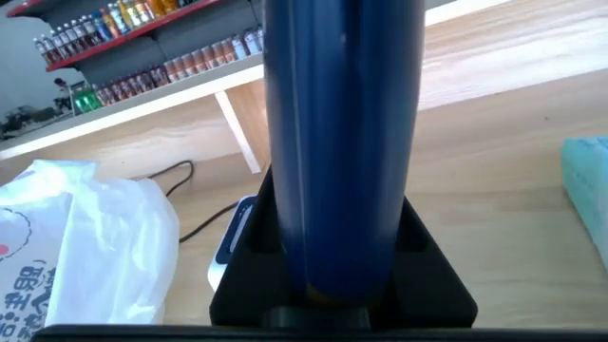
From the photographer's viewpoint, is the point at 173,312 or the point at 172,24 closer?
the point at 173,312

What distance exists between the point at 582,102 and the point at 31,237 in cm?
75.3

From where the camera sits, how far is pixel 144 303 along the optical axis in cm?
27.6

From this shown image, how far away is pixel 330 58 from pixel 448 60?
1.680 ft

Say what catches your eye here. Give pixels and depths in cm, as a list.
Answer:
- pale blue pack (587,190): 25.6 cm
- tube (343,133): 5.0 cm

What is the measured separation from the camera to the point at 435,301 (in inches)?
2.59

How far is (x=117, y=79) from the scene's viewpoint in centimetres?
203.4

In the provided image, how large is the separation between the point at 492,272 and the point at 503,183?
4.82 inches

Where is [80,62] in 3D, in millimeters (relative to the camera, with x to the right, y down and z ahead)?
(-1474, -722, 2046)

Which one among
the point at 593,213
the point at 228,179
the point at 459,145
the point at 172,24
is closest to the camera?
the point at 593,213

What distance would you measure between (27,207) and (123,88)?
196.0 cm

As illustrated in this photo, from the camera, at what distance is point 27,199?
1.230 ft

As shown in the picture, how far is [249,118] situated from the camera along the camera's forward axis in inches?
21.11

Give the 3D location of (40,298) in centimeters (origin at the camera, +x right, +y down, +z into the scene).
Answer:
(-32.7, 16.0, 38.6)

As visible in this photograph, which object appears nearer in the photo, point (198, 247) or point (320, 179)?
point (320, 179)

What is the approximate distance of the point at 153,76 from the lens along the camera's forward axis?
80.24 inches

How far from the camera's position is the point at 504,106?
461 mm

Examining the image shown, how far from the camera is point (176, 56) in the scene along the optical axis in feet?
6.529
